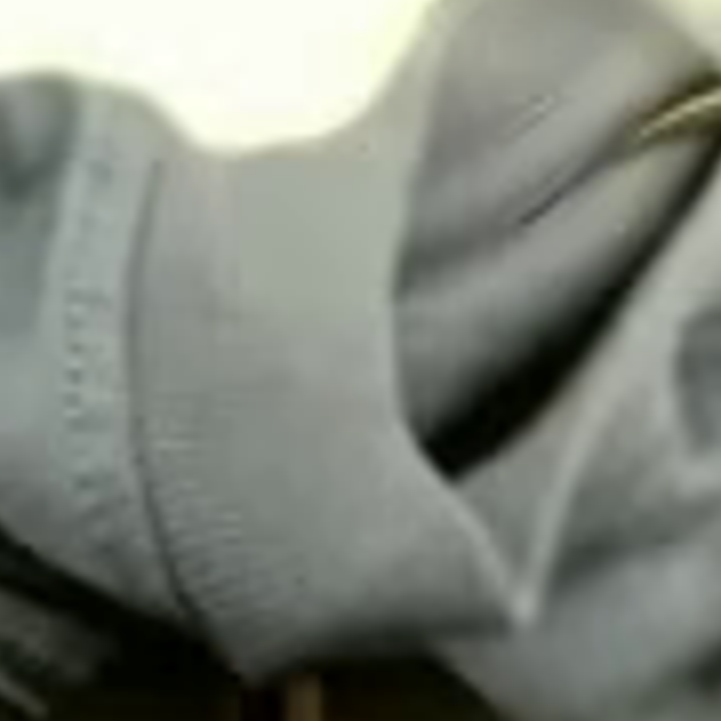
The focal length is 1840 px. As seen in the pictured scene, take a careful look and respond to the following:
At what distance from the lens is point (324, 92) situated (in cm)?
45.1

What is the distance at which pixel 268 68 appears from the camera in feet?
1.487

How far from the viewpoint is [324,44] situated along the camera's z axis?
0.454 metres

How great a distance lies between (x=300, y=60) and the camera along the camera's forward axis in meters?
0.453

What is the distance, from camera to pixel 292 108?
1.479ft

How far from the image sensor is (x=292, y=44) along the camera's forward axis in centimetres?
44.6
